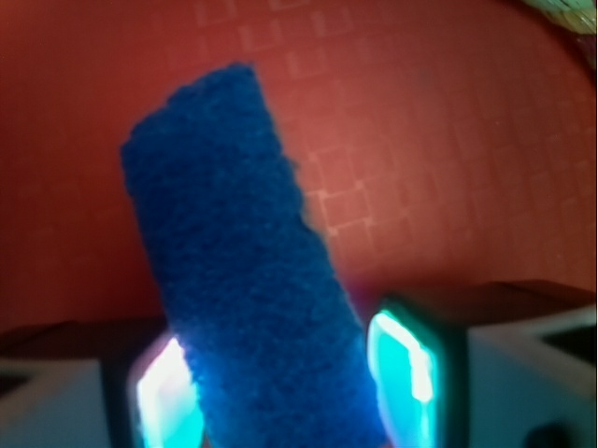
> depth from camera for the spot at pixel (37, 104)
In centimeters, please. No need to be exact.
6 centimeters.
> Tell me the distance from the viewpoint to the spot at pixel (320, 22). In centimeters, please. No need to be exact.
7 centimeters.
> depth from camera for the spot at pixel (433, 79)
In centimeters, please. No need to be exact.
7 centimeters.
> depth of the spot at pixel (423, 18)
In centimeters, please. No need to be exact.
7 centimeters.
> the spot at pixel (86, 134) further than 10 centimeters from cam
No.
> Looking at this photo, what's the depth of the spot at pixel (86, 245)? In centimeters, please. No need to be exact.
7 centimeters.
> Less than 10 centimeters from the camera: is that where the spot at pixel (94, 32) is?
Yes.
